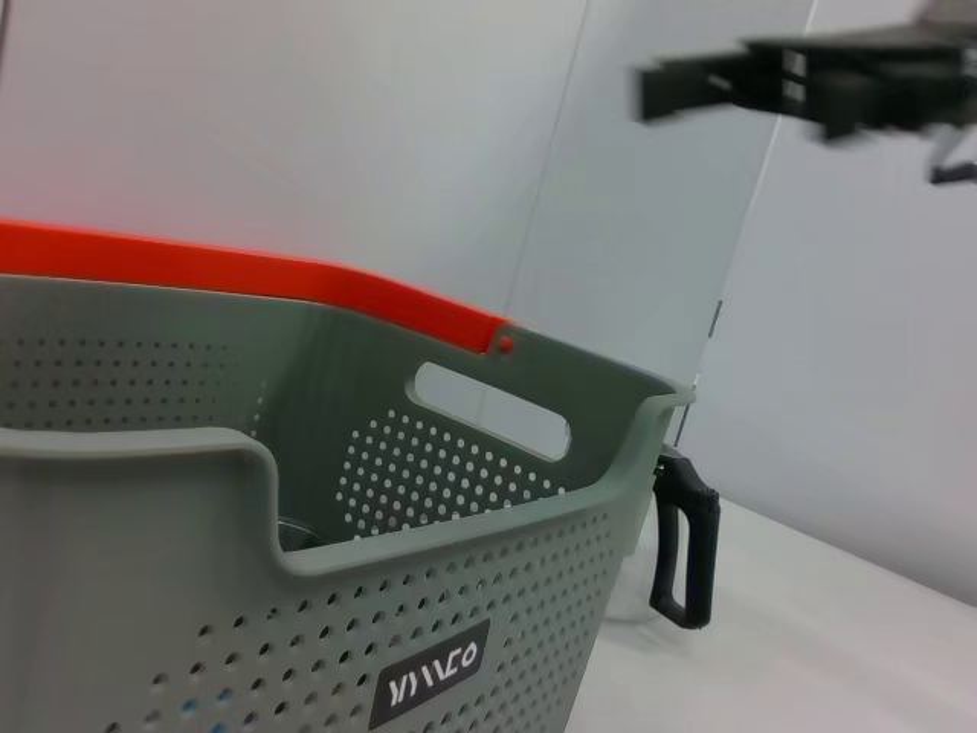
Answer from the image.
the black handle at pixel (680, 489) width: 4.1 centimeters
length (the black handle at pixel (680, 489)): 10.9 centimeters
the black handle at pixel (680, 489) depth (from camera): 60.5 centimeters
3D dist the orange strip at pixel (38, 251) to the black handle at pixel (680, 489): 39.8 centimeters
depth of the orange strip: 42.1 centimeters
